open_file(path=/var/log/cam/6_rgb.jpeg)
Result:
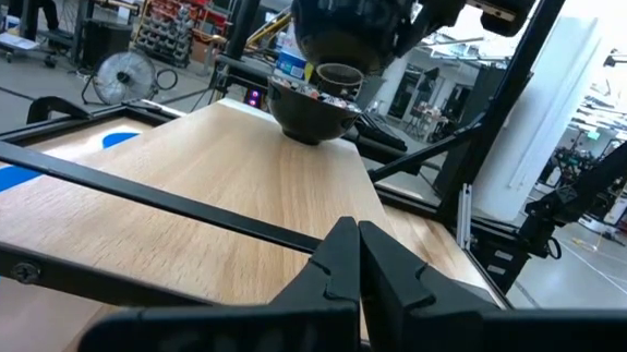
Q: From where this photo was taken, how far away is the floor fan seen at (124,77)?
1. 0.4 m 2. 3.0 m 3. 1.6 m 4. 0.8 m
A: 2
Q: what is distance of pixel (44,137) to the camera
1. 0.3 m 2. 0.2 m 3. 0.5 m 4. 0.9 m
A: 3
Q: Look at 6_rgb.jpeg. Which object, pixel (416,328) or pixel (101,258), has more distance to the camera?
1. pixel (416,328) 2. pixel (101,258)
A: 2
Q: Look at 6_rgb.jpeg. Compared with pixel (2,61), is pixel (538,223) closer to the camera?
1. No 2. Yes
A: 2
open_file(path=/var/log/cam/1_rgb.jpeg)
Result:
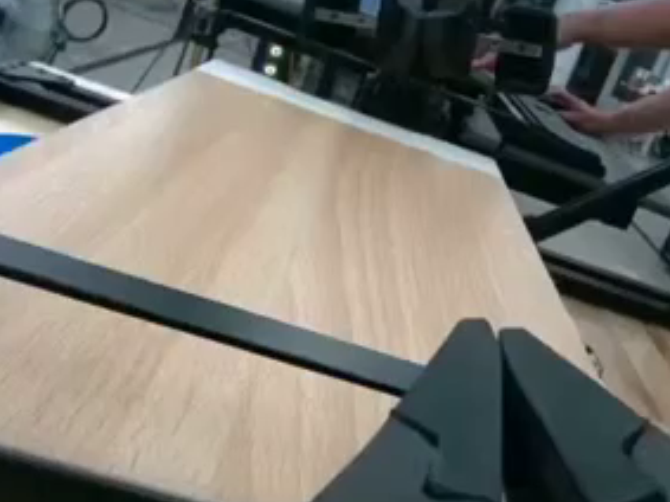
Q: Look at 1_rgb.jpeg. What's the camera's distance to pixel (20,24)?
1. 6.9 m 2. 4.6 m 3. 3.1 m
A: 3
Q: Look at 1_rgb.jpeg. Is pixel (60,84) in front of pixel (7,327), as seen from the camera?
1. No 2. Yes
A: 1
